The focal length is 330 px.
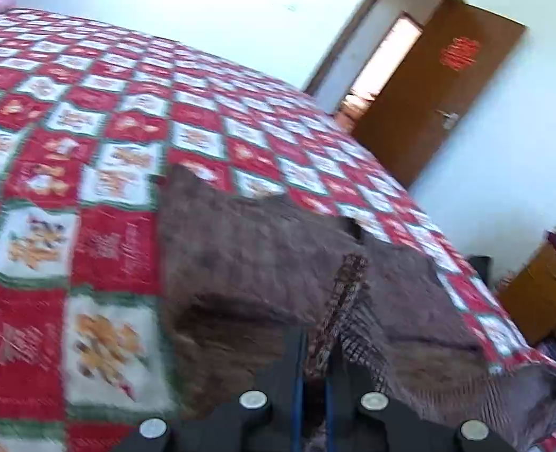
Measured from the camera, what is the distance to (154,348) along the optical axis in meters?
0.191

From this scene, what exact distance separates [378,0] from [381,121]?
2207mm

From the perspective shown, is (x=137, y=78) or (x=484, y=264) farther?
(x=484, y=264)

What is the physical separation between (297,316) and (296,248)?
0.333 feet

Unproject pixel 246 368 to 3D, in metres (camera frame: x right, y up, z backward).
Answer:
(-0.024, -0.098, -0.209)

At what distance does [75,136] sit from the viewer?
1.125 feet

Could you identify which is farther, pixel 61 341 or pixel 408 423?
pixel 61 341

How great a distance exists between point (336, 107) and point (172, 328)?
466.8 cm

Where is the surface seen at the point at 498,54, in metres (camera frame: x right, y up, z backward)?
(1.623, 1.384, -1.812)

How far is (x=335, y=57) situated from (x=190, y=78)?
3815 mm

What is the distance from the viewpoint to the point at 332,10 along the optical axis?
204.1cm

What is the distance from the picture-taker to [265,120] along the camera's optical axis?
728 millimetres

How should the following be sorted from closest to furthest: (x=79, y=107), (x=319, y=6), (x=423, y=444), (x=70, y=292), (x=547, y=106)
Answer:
(x=423, y=444) → (x=70, y=292) → (x=79, y=107) → (x=547, y=106) → (x=319, y=6)

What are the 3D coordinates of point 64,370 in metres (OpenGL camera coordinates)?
(-0.129, -0.079, -0.147)

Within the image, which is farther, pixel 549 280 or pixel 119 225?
pixel 549 280

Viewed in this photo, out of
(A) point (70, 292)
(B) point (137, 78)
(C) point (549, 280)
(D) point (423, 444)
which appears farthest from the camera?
(C) point (549, 280)

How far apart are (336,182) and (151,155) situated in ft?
1.194

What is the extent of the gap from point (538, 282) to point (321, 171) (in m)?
1.211

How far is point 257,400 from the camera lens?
0.245 feet

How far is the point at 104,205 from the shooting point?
0.908 feet

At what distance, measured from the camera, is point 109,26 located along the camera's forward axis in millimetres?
966

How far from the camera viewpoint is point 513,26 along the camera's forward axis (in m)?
1.678

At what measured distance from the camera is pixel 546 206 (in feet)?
4.975
